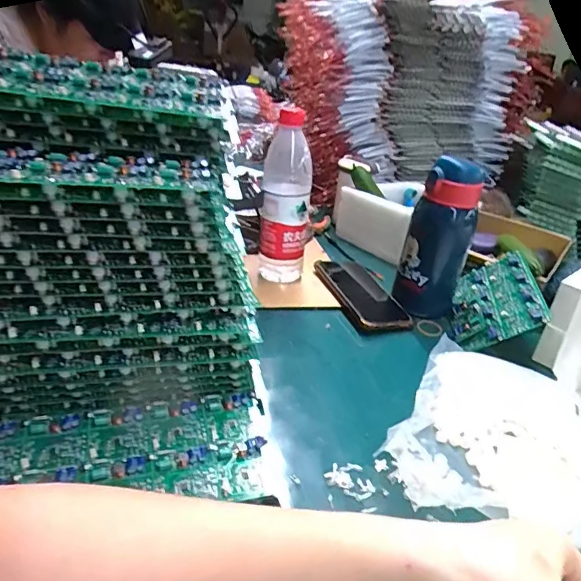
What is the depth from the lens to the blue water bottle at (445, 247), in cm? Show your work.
Edge pixels: (462, 159), (414, 318)
Real size parallel to the image plane ≈ 21.5 cm
Size in the image = √((462 - 414)² + (318 - 159)²) = 166 px
Focal length ≈ 480 px
Depth = focal length · real size / size in the image = 480 · 21.5 / 166 = 62.2 cm
